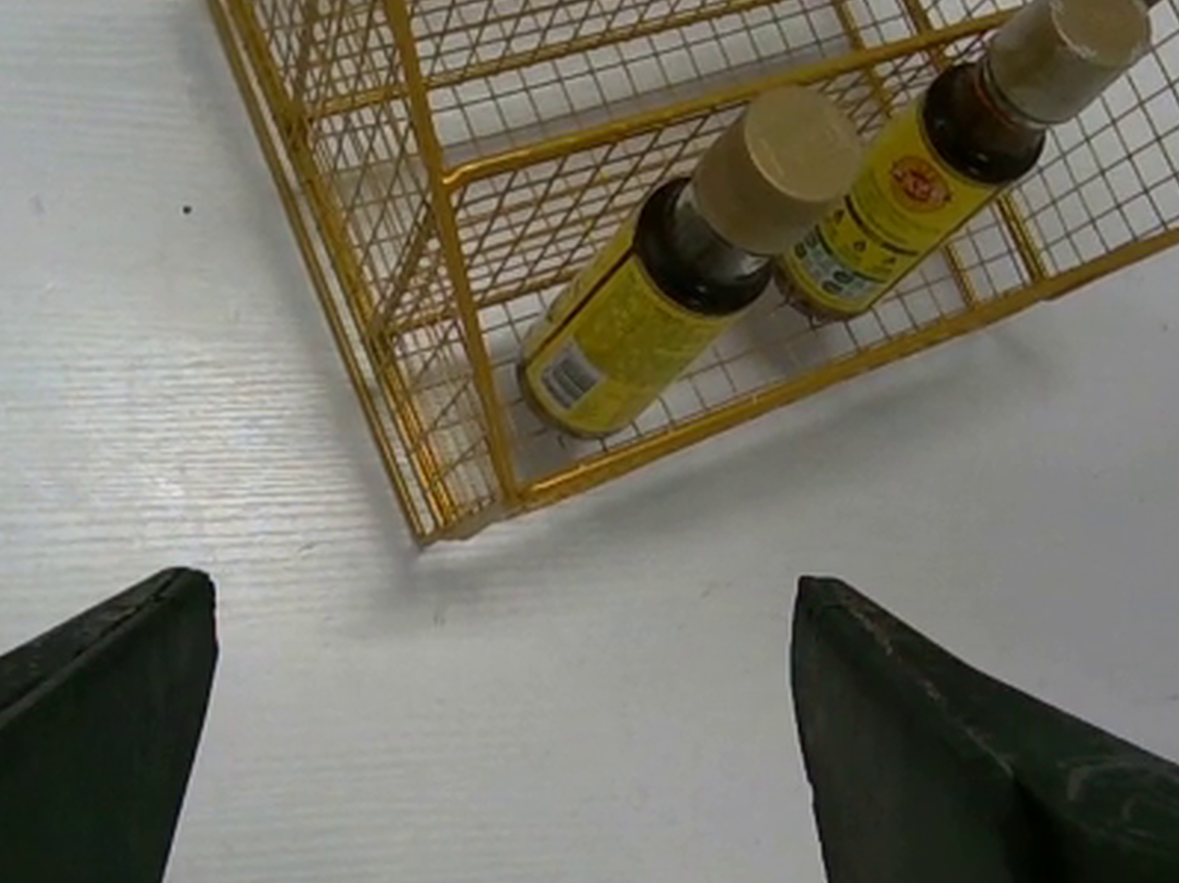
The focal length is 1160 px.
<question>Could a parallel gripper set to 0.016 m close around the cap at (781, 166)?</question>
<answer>No.</answer>
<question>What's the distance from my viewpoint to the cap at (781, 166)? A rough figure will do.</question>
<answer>About 24 cm.</answer>
